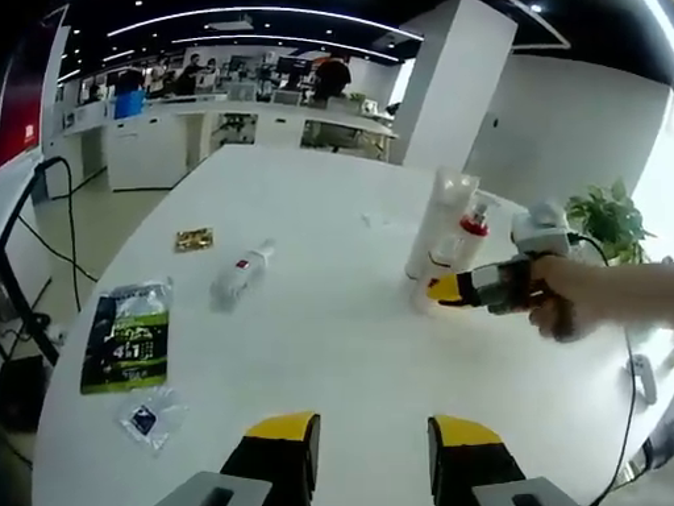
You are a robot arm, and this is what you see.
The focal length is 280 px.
[request] Find the distance between point (166, 210) and the camera.
A. 481 millimetres
B. 222 millimetres
C. 103 millimetres
D. 1043 millimetres
[reply] A
[request] What's the distance from my viewpoint to point (458, 203)?
A. 69 millimetres
B. 114 millimetres
C. 189 millimetres
D. 313 millimetres
[reply] D
[request] Between point (332, 286) and point (204, 436), which is nearer the lens?
A. point (204, 436)
B. point (332, 286)
[reply] A
[request] Point (575, 91) or point (483, 140), which one's closer?
A. point (483, 140)
B. point (575, 91)
[reply] B
[request] So how far away from us is point (608, 353) in this picture?
A. 194 millimetres
B. 108 millimetres
C. 347 millimetres
[reply] C
[request] distance from point (575, 91) to point (483, 140)?
A. 367 millimetres
B. 1433 millimetres
C. 185 millimetres
D. 725 millimetres
[reply] B
[request] How distant is point (204, 436) from point (458, 203)?
A. 364 millimetres
B. 546 millimetres
C. 243 millimetres
D. 162 millimetres
[reply] A
